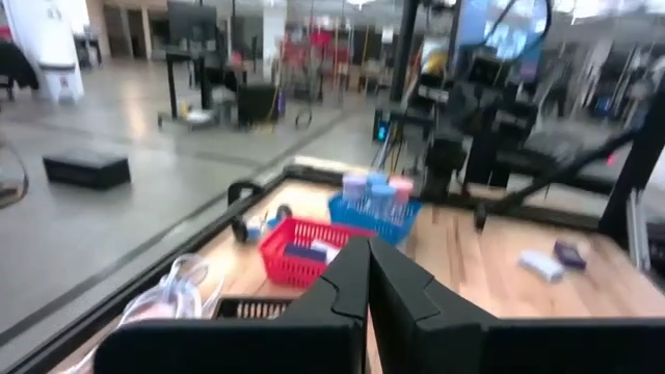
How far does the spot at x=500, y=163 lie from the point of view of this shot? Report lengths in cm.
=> I'd say 98.5 centimeters.
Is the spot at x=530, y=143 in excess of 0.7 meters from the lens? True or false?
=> true
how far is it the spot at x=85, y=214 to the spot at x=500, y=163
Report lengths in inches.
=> Looks like 88.0 inches.
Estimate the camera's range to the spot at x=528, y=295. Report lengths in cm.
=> Close to 48.6 centimeters.
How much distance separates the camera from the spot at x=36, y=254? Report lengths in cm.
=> Close to 164.6 centimeters.
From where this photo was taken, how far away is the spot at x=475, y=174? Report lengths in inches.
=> I'd say 41.0 inches.
